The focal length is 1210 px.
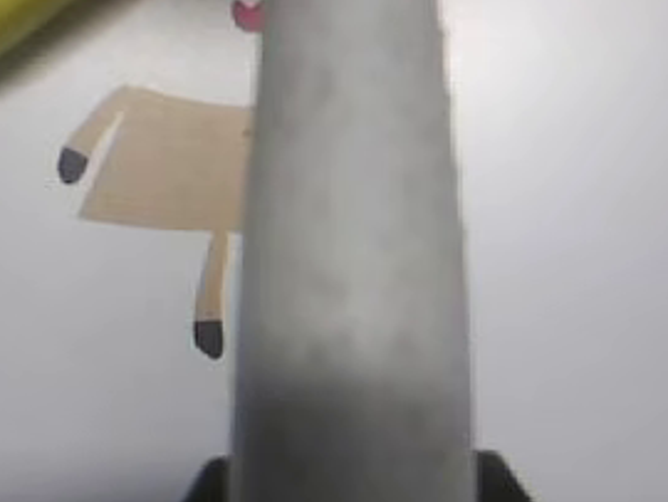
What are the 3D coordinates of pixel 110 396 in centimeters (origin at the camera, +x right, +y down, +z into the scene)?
(-4.0, 2.6, 21.6)

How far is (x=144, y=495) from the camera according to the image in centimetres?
21.6

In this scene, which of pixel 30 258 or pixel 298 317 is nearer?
pixel 298 317

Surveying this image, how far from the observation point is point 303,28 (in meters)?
0.084

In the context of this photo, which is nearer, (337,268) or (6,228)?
(337,268)

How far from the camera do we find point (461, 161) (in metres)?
0.218

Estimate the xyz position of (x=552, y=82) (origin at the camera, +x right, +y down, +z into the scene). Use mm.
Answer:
(39, -30, 218)

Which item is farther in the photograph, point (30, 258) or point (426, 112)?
point (30, 258)

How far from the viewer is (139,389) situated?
0.708ft

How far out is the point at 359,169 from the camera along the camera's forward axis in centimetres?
8.2

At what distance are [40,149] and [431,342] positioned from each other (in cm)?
14.6

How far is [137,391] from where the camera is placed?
21.6 cm

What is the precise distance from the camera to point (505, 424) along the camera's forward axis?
0.714 feet

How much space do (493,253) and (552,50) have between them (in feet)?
0.124

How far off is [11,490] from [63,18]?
83mm

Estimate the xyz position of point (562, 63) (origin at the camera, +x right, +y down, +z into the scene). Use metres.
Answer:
(0.041, -0.034, 0.218)

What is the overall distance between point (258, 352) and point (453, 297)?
0.57 inches

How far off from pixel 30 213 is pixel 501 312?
8.5 cm

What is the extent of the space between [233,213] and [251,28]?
0.107 feet

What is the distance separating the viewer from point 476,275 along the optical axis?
217 millimetres

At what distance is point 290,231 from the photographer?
0.083m
